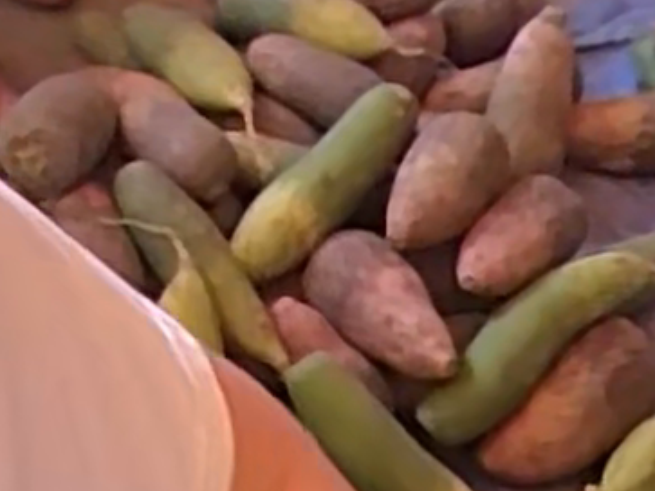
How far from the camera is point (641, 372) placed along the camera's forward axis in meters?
0.996

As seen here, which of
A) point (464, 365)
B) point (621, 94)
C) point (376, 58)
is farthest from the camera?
point (621, 94)

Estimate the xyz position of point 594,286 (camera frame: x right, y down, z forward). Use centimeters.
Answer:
(19.7, 3.0, 95.8)

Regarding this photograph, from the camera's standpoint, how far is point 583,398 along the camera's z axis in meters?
0.943

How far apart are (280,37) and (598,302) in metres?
0.340

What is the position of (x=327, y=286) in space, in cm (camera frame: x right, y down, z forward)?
(0.0, 3.0, 94.5)

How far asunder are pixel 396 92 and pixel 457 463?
286 mm

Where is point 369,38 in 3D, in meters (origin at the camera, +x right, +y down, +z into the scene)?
(0.035, -0.174, 1.091)

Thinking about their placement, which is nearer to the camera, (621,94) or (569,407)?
(569,407)

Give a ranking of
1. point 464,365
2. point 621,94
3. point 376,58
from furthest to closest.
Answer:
point 621,94 > point 376,58 > point 464,365

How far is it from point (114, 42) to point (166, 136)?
19.3cm

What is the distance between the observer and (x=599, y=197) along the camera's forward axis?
45.75 inches

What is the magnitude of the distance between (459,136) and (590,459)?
0.261 m

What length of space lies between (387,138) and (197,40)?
0.195 m

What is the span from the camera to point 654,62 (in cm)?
123.3

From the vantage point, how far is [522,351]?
3.088 ft

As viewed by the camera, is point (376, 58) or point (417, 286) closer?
point (417, 286)

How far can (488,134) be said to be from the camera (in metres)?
0.988

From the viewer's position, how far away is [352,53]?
1.094 meters

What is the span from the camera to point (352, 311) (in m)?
0.930

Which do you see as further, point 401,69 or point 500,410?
point 401,69

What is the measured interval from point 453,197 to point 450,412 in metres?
0.160

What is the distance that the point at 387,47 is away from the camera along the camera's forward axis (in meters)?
1.091
